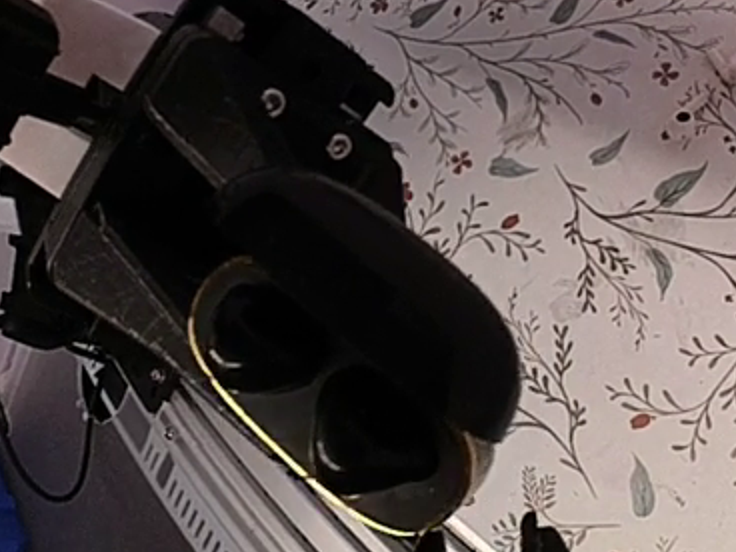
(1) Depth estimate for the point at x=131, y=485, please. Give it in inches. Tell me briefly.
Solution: The point at x=131, y=485 is at a depth of 21.4 inches.
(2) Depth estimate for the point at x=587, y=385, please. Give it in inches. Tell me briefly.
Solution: The point at x=587, y=385 is at a depth of 12.9 inches.
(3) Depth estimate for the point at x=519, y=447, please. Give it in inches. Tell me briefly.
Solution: The point at x=519, y=447 is at a depth of 13.5 inches.
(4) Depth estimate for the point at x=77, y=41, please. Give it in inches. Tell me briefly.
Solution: The point at x=77, y=41 is at a depth of 5.8 inches.
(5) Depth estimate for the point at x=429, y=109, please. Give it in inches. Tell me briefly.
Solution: The point at x=429, y=109 is at a depth of 17.0 inches.
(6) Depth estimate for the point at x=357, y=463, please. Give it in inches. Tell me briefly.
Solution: The point at x=357, y=463 is at a depth of 3.7 inches.
